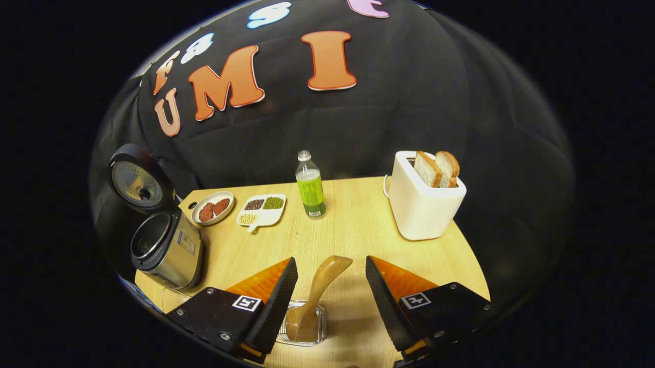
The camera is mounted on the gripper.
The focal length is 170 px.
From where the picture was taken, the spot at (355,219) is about 424mm away.
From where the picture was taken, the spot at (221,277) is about 272mm away.
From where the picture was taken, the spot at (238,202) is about 554mm away.
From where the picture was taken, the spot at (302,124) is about 525mm away.
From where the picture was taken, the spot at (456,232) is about 311mm away.
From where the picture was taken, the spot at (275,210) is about 478mm away.
